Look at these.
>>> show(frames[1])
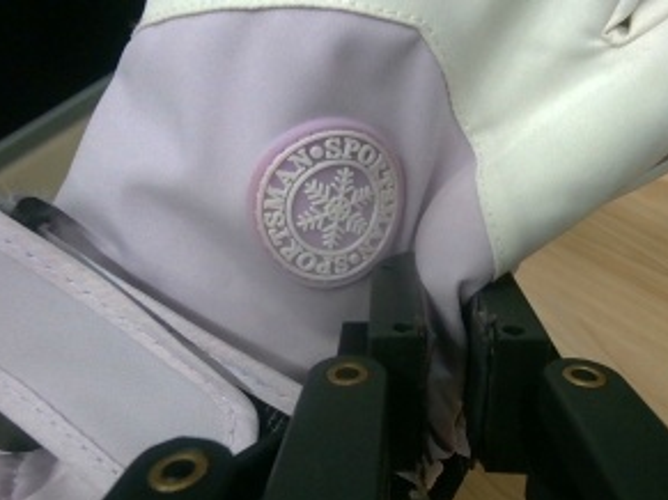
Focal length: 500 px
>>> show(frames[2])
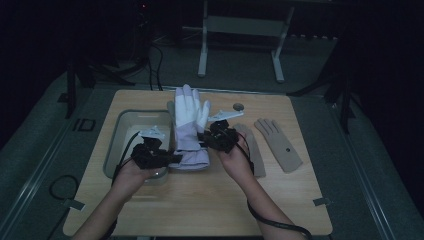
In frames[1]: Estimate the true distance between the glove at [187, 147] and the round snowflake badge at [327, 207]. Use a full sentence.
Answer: The distance from the glove at [187, 147] to the round snowflake badge at [327, 207] is 2.6 cm.
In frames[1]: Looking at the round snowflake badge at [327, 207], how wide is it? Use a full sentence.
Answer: Measured across, the round snowflake badge at [327, 207] comes to 2.6 cm.
